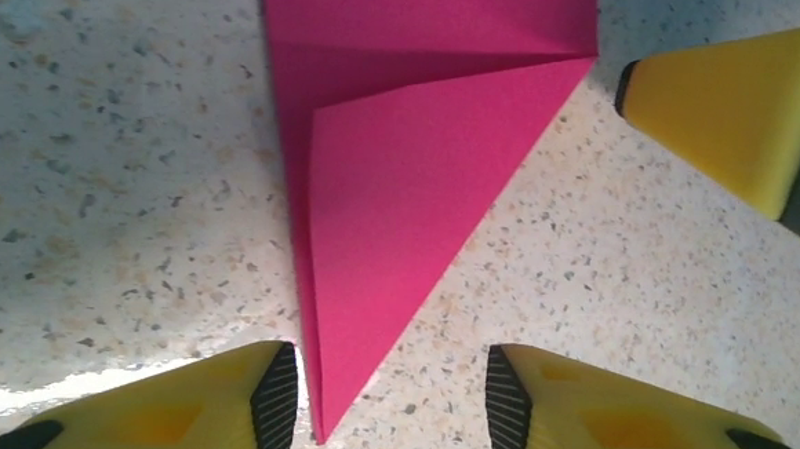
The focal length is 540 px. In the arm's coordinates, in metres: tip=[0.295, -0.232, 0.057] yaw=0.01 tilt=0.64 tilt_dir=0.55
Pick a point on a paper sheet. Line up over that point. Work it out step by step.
Paper sheet: pixel (428, 90)
Where the gripper would land: (291, 284)
Error right in the image ≈ 0.038 m
Error up in the image ≈ 0.047 m
Image right, in the arm's axes = (cos(yaw), sin(yaw)) = (cos(0.01), sin(0.01)) = (1.000, 0.010)
Image up, in the arm's axes = (-sin(yaw), cos(yaw)) = (-0.010, 1.000)
Move = error right * image right + error up * image up = 0.038 * (1.000, 0.010) + 0.047 * (-0.010, 1.000) = (0.038, 0.047) m
Goal = tip + move = (0.295, -0.232) + (0.038, 0.047) = (0.333, -0.185) m
Distance to move = sqrt(0.038^2 + 0.047^2) = 0.060 m
Lined up already (within 0.02 m)? 0.060 >= 0.02, so no
